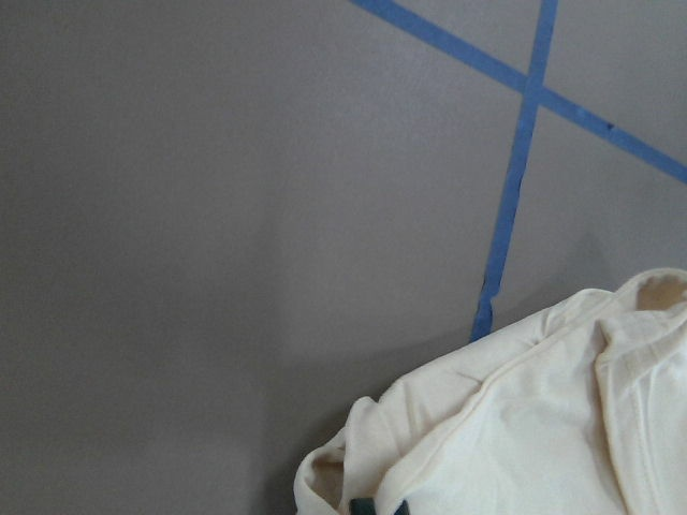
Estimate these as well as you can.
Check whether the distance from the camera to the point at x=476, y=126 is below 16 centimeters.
no
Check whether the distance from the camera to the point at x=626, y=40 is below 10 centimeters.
no
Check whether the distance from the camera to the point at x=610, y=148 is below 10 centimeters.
no
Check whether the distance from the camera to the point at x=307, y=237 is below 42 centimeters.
yes
